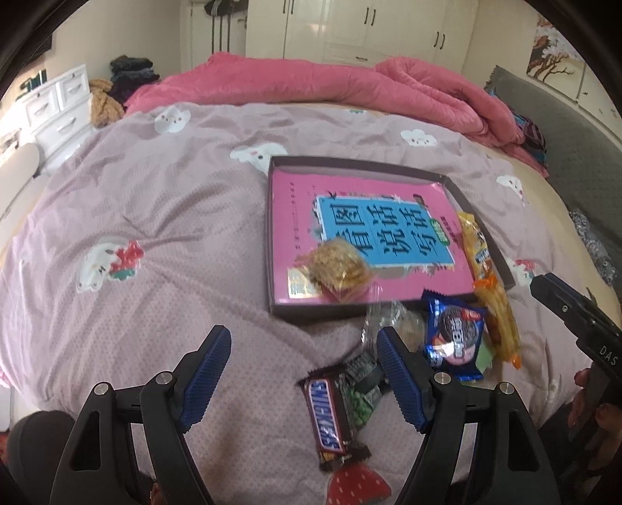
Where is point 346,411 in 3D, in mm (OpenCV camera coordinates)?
(28, 102, 144)

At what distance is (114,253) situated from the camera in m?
0.21

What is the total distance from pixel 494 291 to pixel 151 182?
17.19 inches

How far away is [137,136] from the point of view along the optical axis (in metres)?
0.35

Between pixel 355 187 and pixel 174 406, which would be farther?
pixel 355 187

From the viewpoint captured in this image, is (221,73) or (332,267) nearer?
(332,267)

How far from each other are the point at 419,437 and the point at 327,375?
105 millimetres

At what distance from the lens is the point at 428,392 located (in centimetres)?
6.5

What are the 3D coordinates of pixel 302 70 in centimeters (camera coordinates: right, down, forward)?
(-1.1, -61.3, 56.5)

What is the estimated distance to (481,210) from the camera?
328mm

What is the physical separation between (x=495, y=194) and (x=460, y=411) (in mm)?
500

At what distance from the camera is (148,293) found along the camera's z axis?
0.629ft

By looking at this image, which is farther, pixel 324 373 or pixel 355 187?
pixel 355 187

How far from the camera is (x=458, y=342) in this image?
16.0cm

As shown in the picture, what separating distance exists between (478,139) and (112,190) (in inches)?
48.05

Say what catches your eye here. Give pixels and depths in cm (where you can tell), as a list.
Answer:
- bedspread (127, 202): 25.4 cm
- green-and-clear packet (360, 395)
- round golden cracker pack (338, 268): 20.4 cm

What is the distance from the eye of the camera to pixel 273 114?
42.6cm

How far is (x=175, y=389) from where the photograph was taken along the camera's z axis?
0.07 m
